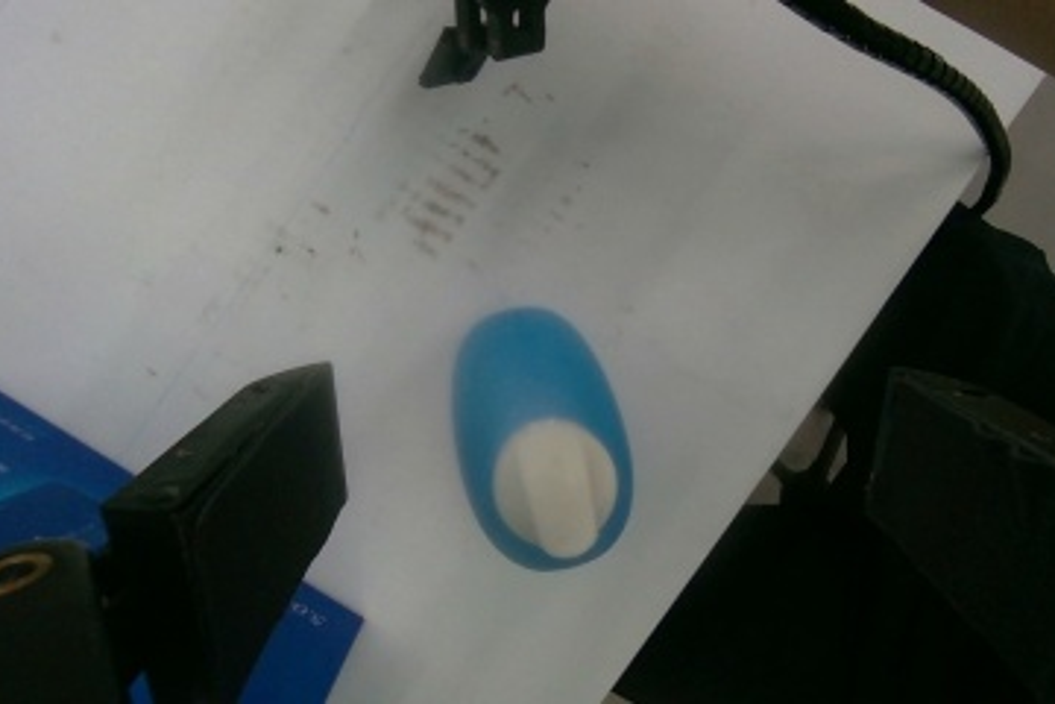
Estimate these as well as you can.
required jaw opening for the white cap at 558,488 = 3.2 cm.
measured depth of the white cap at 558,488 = 15.9 cm.
